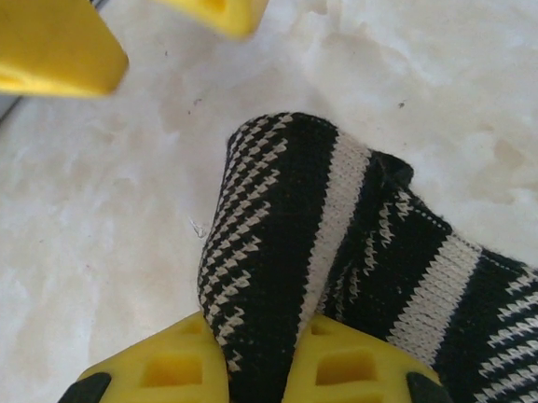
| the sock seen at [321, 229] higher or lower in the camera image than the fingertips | higher |
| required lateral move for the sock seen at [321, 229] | right |
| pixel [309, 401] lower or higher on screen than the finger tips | lower |
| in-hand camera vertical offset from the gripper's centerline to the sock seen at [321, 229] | 3.2 centimeters up |
